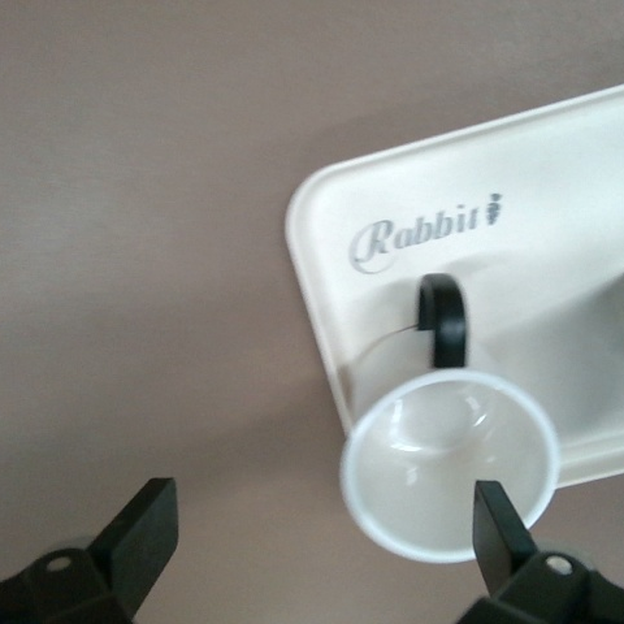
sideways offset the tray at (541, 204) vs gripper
0.111 metres right
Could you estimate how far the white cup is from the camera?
about 0.308 metres
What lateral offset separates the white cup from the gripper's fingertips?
0.064 metres right
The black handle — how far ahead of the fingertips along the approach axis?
about 0.064 metres
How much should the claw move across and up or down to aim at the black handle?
0.047 metres right and 0.066 metres up
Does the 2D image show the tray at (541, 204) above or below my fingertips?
above
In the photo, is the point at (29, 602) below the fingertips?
yes
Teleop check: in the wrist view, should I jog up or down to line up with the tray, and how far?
0.114 metres up
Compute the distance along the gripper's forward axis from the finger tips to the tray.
about 0.121 metres
